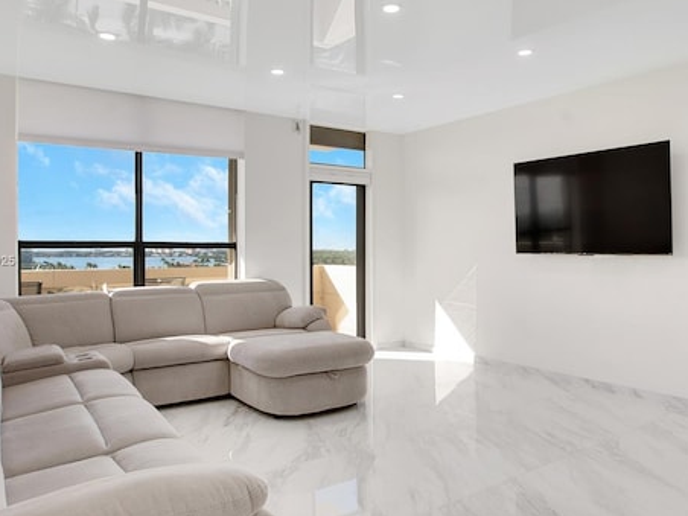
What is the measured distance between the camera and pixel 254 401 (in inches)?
141

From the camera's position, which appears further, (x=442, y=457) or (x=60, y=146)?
(x=60, y=146)

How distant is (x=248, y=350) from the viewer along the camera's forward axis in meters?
3.63

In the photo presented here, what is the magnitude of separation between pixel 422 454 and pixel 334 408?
93cm

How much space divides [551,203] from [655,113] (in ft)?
3.31

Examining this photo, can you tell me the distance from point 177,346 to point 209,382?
37 cm

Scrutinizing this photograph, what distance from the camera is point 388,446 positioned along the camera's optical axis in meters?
2.99

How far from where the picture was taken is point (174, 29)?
3.21m

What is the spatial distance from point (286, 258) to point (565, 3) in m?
3.38

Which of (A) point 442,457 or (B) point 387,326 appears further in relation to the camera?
(B) point 387,326

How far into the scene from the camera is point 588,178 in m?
4.54

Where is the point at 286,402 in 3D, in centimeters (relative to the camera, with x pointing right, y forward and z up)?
(-38, 344, -96)

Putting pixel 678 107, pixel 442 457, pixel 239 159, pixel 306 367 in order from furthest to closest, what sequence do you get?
1. pixel 239 159
2. pixel 678 107
3. pixel 306 367
4. pixel 442 457

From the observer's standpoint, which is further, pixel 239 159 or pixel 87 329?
pixel 239 159

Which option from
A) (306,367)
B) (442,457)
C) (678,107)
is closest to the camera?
(442,457)

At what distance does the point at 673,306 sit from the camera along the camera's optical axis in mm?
4139

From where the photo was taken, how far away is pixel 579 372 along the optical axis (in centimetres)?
469

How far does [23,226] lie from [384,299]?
3833mm

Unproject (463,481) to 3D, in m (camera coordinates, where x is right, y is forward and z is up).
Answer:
(0.56, 2.53, -1.06)

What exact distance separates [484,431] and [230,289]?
250 centimetres

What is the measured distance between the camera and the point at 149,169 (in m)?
4.79

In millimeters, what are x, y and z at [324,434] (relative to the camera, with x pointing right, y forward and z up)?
(-122, 3195, -1078)

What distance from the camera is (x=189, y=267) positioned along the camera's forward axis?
5014mm
